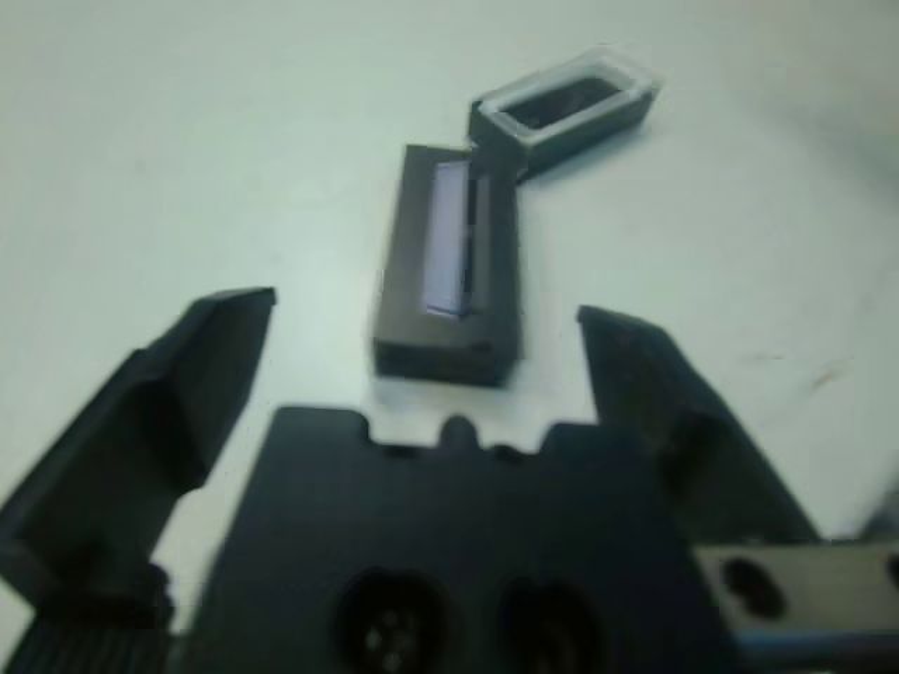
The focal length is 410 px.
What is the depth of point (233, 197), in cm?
20.2
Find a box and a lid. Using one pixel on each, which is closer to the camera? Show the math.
Box: pixel (565, 108), depth ≈ 22.2 cm
Lid: pixel (451, 268), depth ≈ 15.7 cm
Compare the depths: 15.7 < 22.2
Closer: lid
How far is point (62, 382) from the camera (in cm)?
14.6
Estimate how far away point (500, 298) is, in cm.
15.2
